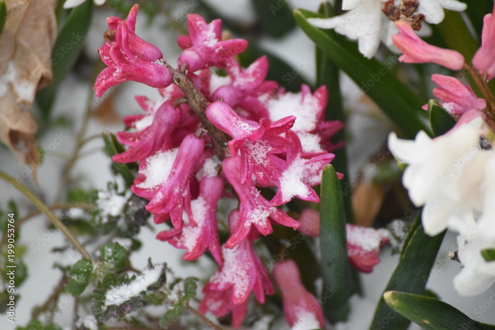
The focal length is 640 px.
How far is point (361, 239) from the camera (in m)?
0.265
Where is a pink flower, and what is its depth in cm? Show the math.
Location: (170, 178)
Edge pixels: (153, 212), (191, 133)
Apparent span = √((191 - 153)² + (212 - 133)²) = 88 px
Physical span ≈ 3.1 cm
Depth = focal length × physical span / apparent span = 640 × 3.1 / 88 = 22.5 cm
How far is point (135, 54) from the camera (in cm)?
21.1
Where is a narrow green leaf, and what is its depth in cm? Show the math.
Location: (334, 248)
Edge pixels: (328, 165), (339, 320)
Apparent span = √((339 - 328)² + (320 - 165)²) = 155 px
Physical span ≈ 5.9 cm
Depth = focal length × physical span / apparent span = 640 × 5.9 / 155 = 24.4 cm
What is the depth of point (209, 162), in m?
0.237
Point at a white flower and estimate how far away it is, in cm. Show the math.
Location: (444, 174)
Edge pixels: (441, 136), (448, 226)
Apparent span = √((448 - 441)² + (226 - 136)²) = 90 px
Physical span ≈ 2.5 cm
Depth = focal length × physical span / apparent span = 640 × 2.5 / 90 = 17.8 cm
